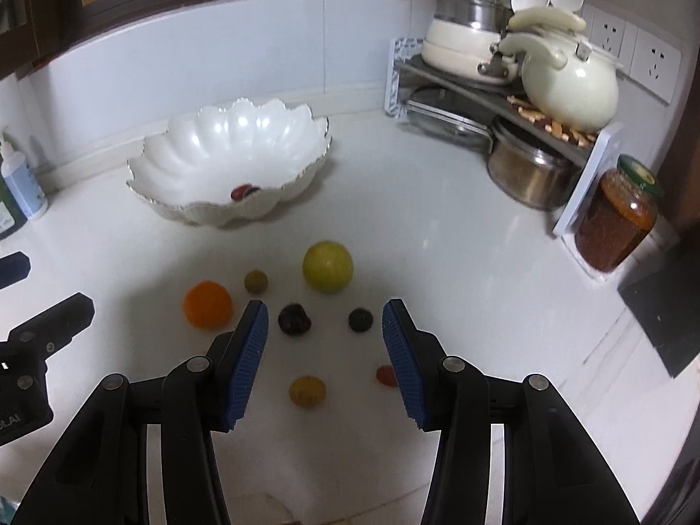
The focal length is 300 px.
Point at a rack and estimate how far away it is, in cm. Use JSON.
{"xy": [496, 102], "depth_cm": 34.6}
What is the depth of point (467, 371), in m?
0.070
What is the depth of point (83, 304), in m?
0.111
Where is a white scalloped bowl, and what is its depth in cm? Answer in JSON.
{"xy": [272, 148], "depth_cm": 46.3}
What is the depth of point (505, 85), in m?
0.376
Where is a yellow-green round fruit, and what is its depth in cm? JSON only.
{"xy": [327, 267], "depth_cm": 26.5}
